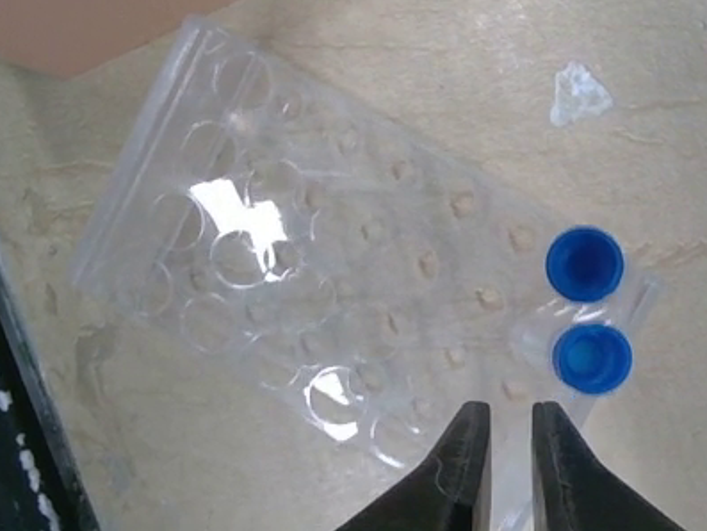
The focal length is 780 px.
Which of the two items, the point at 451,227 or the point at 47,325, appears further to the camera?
the point at 47,325

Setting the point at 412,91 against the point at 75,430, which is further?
the point at 75,430

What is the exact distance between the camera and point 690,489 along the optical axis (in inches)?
8.00

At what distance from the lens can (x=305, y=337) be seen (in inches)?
9.22

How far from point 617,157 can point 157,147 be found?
133 mm

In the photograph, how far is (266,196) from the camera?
0.24 metres

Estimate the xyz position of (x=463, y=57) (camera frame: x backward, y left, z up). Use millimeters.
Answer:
(-221, -32, 58)

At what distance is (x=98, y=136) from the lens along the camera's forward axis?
252mm

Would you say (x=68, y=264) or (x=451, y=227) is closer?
(x=451, y=227)

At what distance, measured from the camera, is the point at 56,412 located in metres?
0.26

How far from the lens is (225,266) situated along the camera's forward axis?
0.789 feet

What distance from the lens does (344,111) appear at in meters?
0.23

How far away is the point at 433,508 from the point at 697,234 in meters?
0.15

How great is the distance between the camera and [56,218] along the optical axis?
0.26 meters

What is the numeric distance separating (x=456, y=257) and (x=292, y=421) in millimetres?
70

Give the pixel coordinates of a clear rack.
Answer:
(284, 280)

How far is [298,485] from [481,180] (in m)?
0.11

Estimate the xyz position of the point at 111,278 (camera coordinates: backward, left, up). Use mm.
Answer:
(-252, 70, -5)
